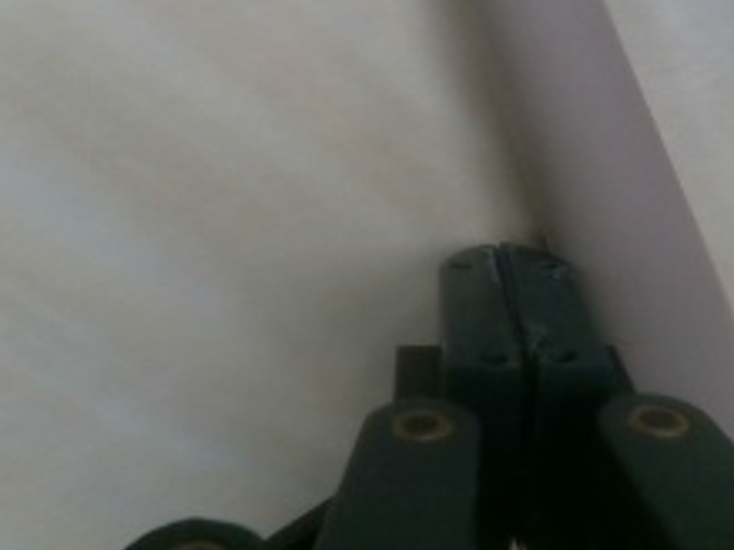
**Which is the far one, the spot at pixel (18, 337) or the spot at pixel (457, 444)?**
Looks like the spot at pixel (18, 337).

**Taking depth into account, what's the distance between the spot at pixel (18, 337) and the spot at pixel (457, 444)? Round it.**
Somewhere around 0.08 meters.

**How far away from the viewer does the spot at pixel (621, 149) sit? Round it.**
Its depth is about 0.08 meters.

